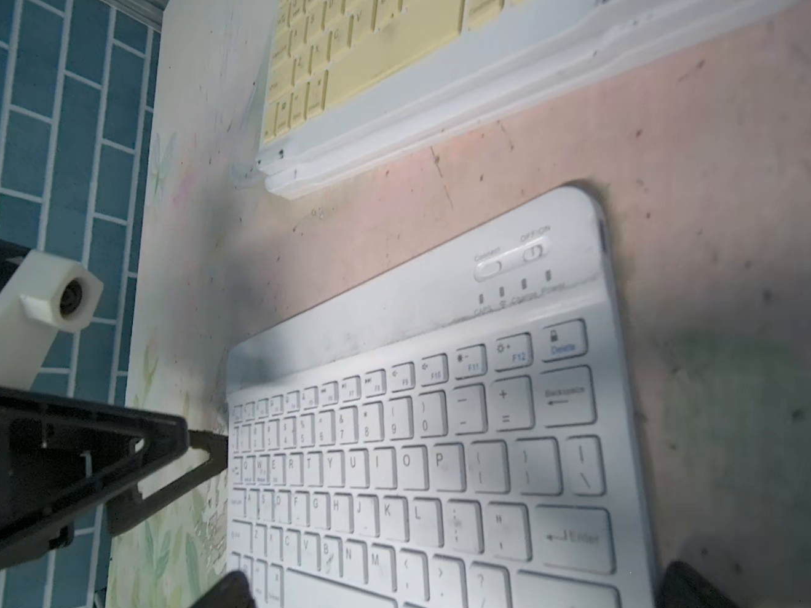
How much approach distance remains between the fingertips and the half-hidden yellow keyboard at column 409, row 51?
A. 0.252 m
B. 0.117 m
B.
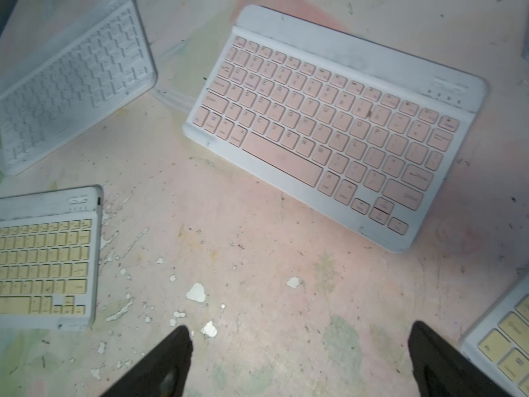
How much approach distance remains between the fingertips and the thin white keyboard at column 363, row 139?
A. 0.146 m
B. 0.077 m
A.
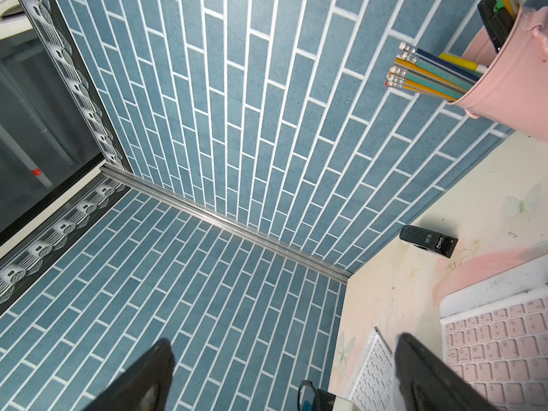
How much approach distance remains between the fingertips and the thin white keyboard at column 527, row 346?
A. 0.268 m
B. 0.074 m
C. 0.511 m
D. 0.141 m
B.
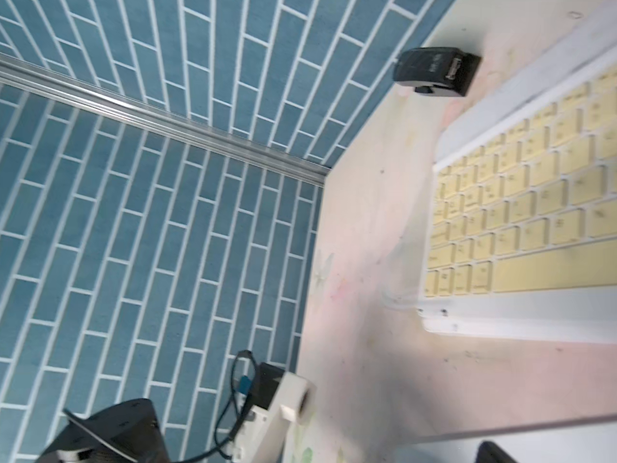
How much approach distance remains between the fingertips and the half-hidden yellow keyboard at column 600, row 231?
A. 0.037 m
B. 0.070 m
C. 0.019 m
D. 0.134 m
B.
